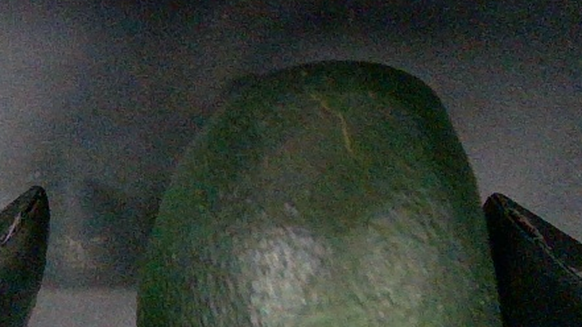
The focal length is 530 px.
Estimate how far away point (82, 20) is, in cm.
10.9
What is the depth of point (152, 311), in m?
0.073
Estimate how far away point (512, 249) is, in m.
0.090
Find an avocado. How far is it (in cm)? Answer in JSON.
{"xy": [318, 267], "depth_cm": 6.3}
